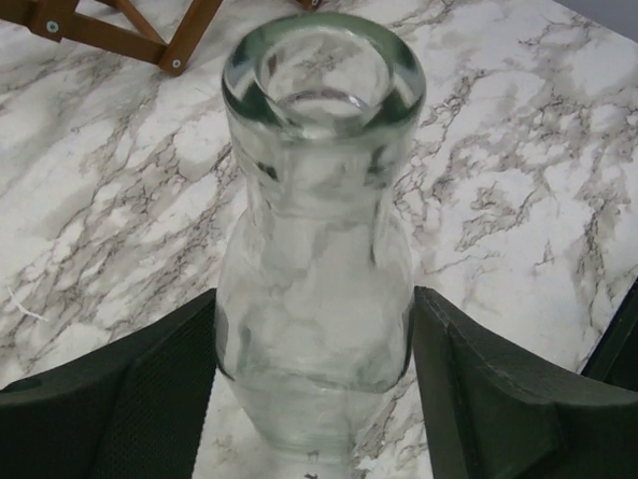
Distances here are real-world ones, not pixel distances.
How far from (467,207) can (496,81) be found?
0.151m

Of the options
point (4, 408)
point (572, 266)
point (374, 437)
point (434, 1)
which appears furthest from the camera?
point (434, 1)

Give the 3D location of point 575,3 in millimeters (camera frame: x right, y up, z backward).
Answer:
(289, 266, -509)

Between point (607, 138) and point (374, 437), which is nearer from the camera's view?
point (374, 437)

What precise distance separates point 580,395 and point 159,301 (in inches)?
11.69

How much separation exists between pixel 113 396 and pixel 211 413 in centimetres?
22.8

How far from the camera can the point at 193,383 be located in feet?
0.381

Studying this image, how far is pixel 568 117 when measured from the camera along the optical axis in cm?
41.1

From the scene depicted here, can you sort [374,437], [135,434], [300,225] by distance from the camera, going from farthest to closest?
[374,437] > [300,225] > [135,434]

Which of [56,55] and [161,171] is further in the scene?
[56,55]

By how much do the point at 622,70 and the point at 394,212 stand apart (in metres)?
0.294

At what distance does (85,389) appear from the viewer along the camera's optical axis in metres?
0.073

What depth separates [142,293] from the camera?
0.325m

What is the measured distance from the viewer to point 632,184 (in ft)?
1.234

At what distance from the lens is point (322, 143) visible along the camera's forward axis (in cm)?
8.4

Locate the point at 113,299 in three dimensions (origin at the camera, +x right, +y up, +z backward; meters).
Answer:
(-0.140, -0.041, -0.322)

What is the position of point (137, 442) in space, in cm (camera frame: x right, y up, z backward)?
(-3.3, -3.6, -8.4)

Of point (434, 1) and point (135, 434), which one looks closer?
point (135, 434)

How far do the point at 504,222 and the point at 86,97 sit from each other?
36.8cm

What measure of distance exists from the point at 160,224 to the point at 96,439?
0.970ft

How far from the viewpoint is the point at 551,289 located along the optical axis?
330 mm

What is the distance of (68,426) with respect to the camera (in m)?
0.063

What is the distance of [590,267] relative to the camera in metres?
0.339
